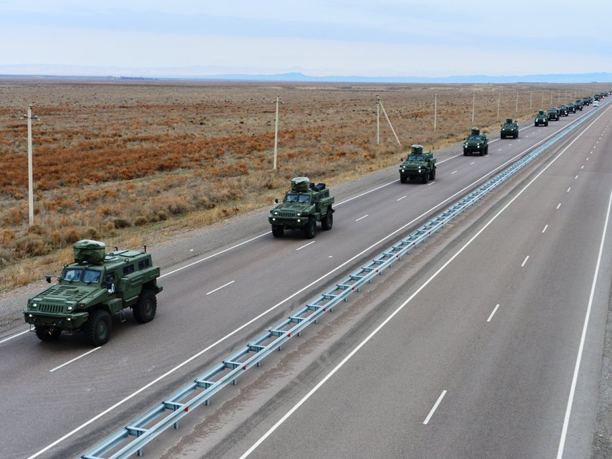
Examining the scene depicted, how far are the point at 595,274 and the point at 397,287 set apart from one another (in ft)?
24.2

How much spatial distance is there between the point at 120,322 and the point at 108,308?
1.69 metres

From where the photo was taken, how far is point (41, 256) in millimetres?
27998

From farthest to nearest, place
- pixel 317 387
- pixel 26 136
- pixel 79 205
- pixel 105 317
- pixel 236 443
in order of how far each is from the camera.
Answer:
pixel 26 136, pixel 79 205, pixel 105 317, pixel 317 387, pixel 236 443

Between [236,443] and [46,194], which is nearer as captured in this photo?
[236,443]

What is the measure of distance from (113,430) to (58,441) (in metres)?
1.00

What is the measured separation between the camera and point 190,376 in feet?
50.1

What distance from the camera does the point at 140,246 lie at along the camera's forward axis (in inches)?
1114

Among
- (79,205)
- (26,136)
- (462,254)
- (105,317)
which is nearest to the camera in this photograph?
(105,317)

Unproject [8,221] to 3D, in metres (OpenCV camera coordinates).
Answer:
(-15.04, -0.43, 33.32)

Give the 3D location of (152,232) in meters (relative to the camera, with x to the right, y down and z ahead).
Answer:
(-7.42, 0.15, 31.99)

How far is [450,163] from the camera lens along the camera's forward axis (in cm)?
5781

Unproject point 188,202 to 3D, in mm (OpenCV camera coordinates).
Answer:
(-6756, -1525, 38005)

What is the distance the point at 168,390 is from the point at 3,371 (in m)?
4.27

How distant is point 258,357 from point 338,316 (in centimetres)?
445

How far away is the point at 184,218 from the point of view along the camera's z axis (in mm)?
35136

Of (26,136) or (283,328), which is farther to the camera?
(26,136)

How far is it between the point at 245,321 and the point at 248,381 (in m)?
4.21

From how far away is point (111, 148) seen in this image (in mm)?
61982

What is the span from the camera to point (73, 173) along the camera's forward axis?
47074mm

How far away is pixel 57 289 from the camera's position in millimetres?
17505

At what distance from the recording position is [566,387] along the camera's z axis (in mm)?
14601

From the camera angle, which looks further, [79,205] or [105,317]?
[79,205]
